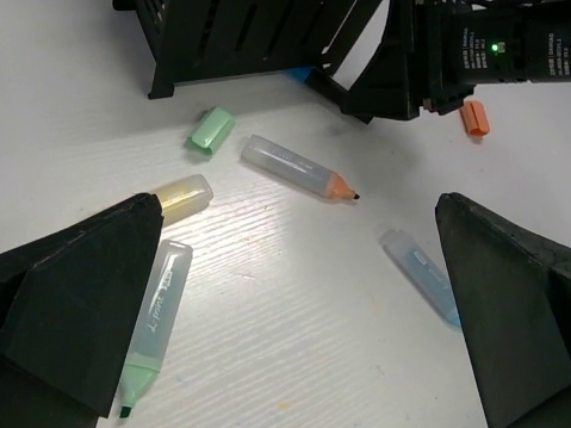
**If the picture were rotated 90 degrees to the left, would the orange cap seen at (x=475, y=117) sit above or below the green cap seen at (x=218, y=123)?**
Above

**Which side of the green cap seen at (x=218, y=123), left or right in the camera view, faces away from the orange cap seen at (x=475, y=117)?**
Left

